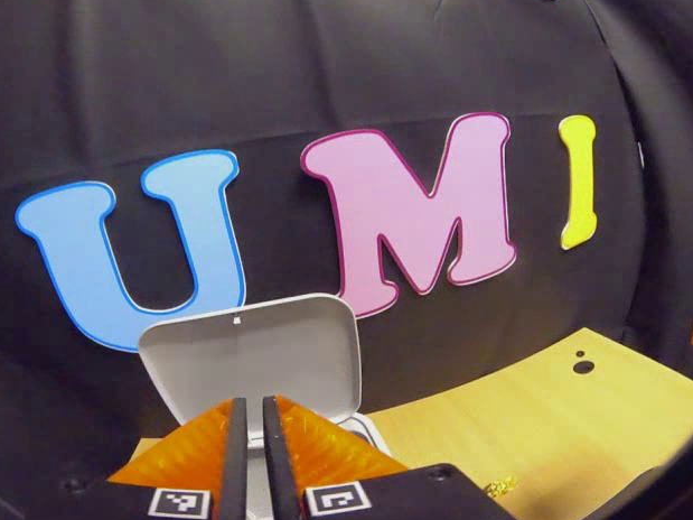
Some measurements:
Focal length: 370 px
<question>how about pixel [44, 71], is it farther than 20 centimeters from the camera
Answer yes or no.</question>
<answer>yes</answer>
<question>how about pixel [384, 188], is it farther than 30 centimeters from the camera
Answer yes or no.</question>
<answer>yes</answer>
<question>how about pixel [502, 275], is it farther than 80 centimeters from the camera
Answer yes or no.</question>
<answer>no</answer>
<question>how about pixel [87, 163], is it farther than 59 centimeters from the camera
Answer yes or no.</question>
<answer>no</answer>
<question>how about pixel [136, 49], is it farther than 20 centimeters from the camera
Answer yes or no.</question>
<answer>yes</answer>
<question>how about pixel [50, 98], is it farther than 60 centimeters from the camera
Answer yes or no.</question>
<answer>no</answer>
